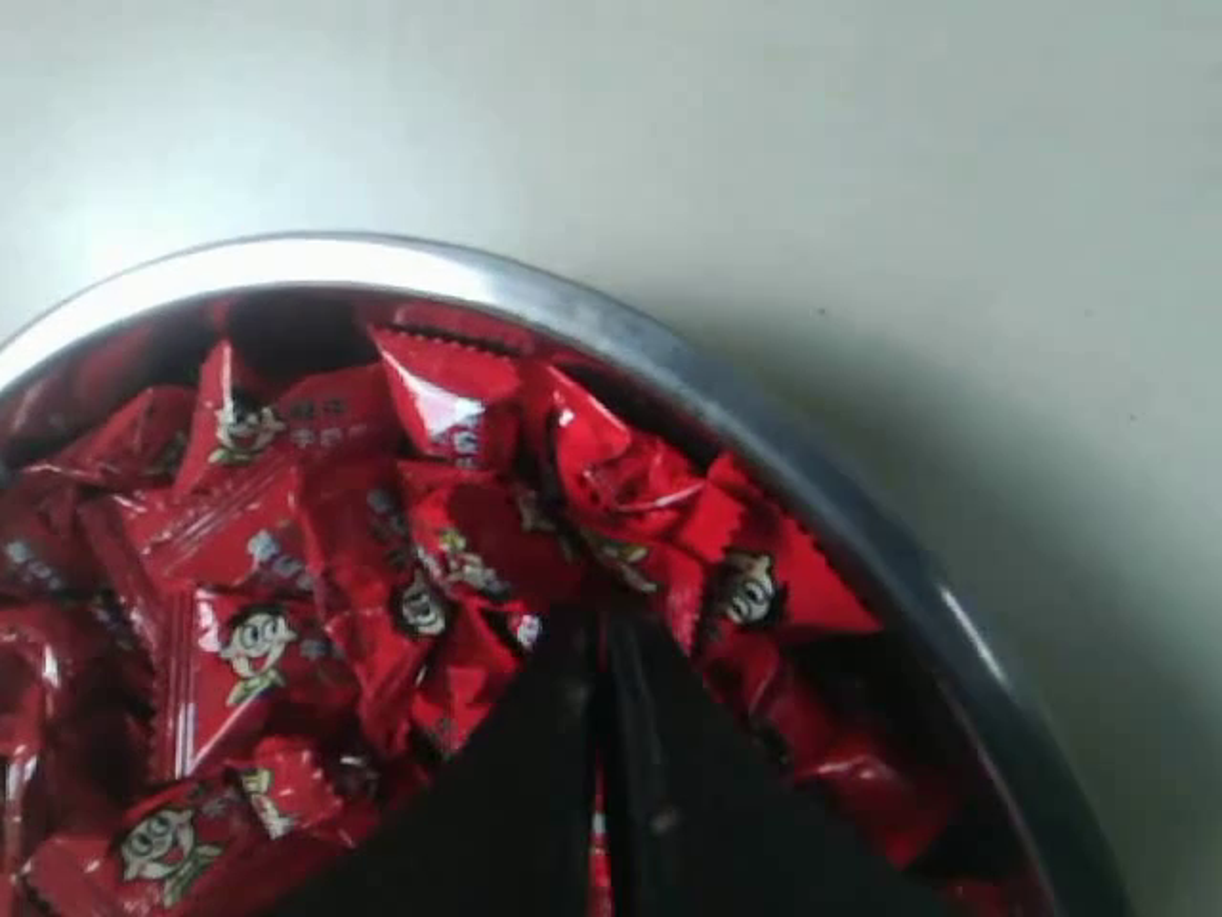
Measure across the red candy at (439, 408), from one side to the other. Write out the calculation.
Actual size ≈ 1.9 cm
Edges: (430, 457), (452, 344)
Size in pixels = √((452 − 430)² + (457 − 344)²) = 115 px
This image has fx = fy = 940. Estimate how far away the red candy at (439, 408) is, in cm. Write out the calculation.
Depth = focal length × actual size / size in pixels = 940 × 1.9 / 115 = 15.5 cm
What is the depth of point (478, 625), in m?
0.15
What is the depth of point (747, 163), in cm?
15.3
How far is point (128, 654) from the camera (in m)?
0.17
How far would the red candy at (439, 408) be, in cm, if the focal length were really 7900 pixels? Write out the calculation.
Depth = focal length × actual size / size in pixels = 7900 × 1.9 / 115 = 130.5 cm
